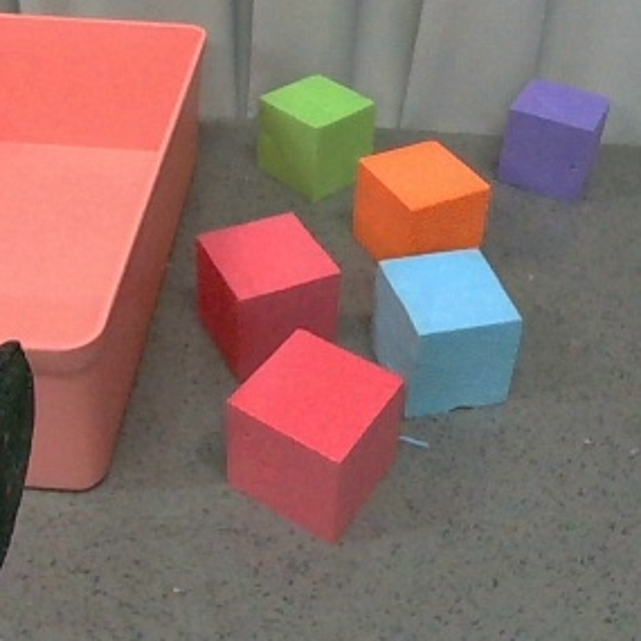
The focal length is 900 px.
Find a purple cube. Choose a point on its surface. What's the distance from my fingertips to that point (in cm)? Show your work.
Where the fingertips would meet: pixel (408, 376), depth ~ 10.2 cm
Purple cube: pixel (556, 122), depth ~ 63.0 cm
Ahead = object depth - fingertip depth = 63.0 - 10.2 = 52.8 cm
Right of the fingertips ~ 15.7 cm
Down from the fingertips ~ -8.2 cm
Straight-line distance = sqrt(ahead**2 + right**2 + down**2) = sqrt(52.8**2 + 15.7**2 + (-8.2)**2) = 55.7 cm
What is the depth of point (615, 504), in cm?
43.3
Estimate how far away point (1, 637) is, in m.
0.36
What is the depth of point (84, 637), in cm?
36.2
